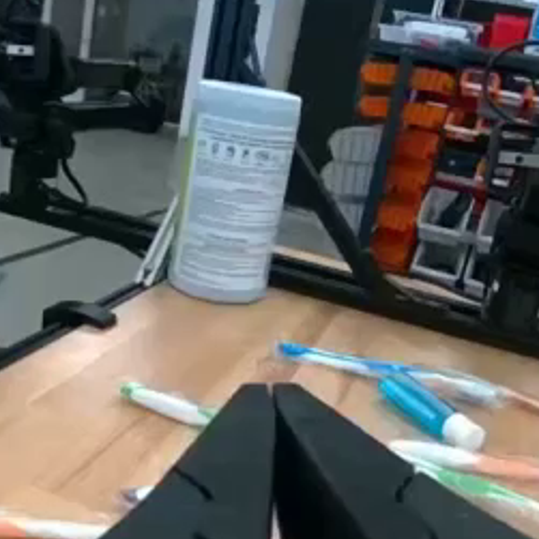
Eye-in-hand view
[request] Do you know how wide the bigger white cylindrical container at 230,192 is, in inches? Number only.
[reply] 3.3
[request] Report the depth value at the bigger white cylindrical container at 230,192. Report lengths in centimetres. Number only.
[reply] 59.1
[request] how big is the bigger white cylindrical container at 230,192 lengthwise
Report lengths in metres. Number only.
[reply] 0.188
